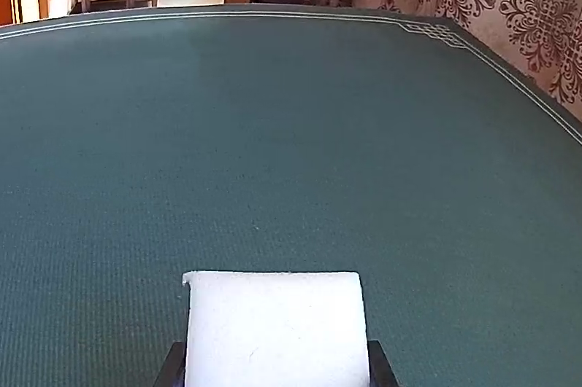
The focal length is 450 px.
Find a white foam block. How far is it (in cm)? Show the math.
Position in the image: (278, 370)
Edges: (186, 373), (368, 374)
Span in pixels = √((368 - 186)² + (374 - 373)²) = 182 px
True span ≈ 4.3 cm
Depth = focal length · true span / span in pixels = 450 · 4.3 / 182 = 10.6 cm
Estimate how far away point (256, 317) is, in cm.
10.8
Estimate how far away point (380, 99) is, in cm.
33.3
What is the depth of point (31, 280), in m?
0.175
